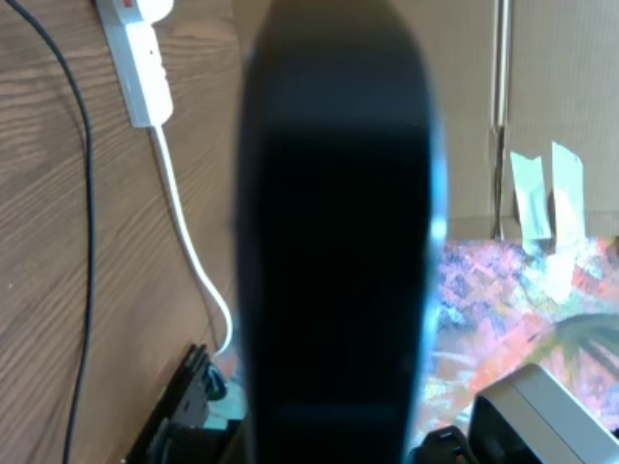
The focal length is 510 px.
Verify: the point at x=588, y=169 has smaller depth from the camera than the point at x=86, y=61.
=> No.
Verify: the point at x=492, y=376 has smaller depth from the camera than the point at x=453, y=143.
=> No.
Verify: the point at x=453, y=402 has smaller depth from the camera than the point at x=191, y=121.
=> No.
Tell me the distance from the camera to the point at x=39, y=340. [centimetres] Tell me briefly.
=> Somewhere near 39.1 cm.
